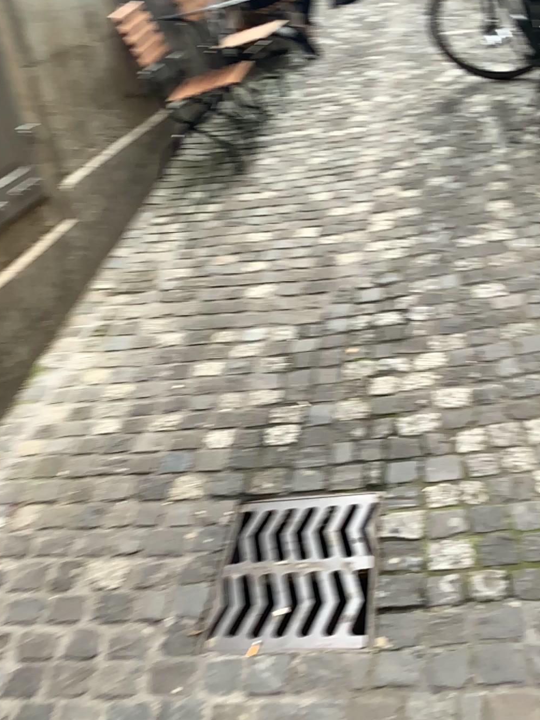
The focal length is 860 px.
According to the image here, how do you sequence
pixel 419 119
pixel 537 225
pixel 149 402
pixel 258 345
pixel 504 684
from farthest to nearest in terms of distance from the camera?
pixel 419 119 → pixel 537 225 → pixel 258 345 → pixel 149 402 → pixel 504 684

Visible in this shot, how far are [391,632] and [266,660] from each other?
273mm

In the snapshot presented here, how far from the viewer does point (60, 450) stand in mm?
2657

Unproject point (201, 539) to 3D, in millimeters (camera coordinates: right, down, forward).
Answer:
(-176, 466, 2209)

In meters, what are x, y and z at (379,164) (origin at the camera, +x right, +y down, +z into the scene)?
(0.55, -0.98, 4.36)

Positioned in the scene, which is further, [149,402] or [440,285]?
[440,285]

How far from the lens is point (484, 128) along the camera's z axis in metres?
4.48

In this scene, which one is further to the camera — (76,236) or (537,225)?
(76,236)

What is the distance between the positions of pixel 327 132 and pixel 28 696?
386 cm

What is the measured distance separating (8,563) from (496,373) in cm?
147

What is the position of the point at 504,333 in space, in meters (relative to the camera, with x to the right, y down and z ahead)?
(0.73, -0.08, 2.70)

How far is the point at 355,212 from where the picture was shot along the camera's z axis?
3.89 metres

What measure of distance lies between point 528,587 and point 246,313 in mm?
1716

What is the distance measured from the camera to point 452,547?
1973mm

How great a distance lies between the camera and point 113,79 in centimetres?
430

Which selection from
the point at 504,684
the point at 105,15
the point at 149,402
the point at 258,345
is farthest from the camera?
the point at 105,15

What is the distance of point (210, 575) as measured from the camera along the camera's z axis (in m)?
2.09

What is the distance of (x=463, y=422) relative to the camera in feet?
7.77

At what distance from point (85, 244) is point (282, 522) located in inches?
73.8

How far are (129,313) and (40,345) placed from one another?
417 mm

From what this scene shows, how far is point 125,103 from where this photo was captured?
442 centimetres

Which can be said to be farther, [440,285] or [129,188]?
[129,188]

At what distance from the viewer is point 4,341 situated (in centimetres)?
288
